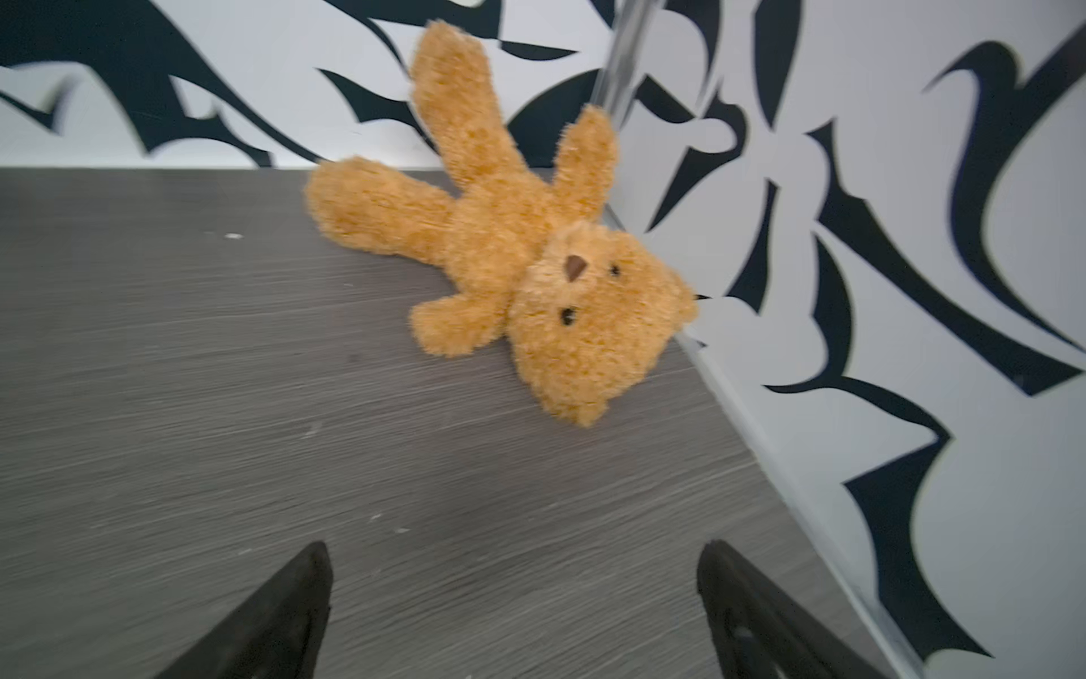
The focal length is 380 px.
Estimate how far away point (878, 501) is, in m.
0.298
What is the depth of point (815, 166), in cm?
31.2
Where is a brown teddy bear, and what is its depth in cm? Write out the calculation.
Location: (560, 281)
Edges: (422, 347), (605, 115)
Size in the image = √((605 - 422)² + (347 - 115)²) = 295 px
Physical size ≈ 21.5 cm
Distance from the camera = focal length · physical size / size in the image = 380 · 21.5 / 295 = 27.7 cm
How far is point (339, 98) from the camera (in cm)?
43.3
